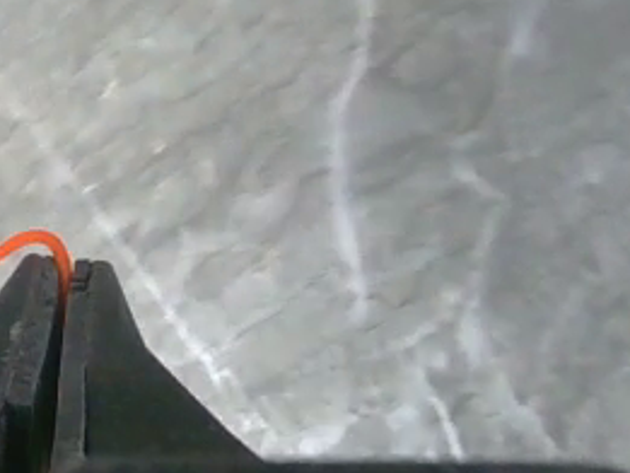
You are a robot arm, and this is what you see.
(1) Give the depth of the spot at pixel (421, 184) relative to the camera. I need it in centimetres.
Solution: About 22.1 cm from the camera.
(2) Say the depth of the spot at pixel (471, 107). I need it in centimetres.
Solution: I'd say 21.8 cm.
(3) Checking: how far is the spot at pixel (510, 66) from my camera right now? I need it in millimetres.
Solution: Approximately 216 mm.
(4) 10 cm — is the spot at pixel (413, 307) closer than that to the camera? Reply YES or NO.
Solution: NO
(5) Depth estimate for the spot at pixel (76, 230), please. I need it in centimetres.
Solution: It's roughly 22.4 cm from the lens.
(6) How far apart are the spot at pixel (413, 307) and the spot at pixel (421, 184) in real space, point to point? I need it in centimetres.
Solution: roughly 2.6 cm
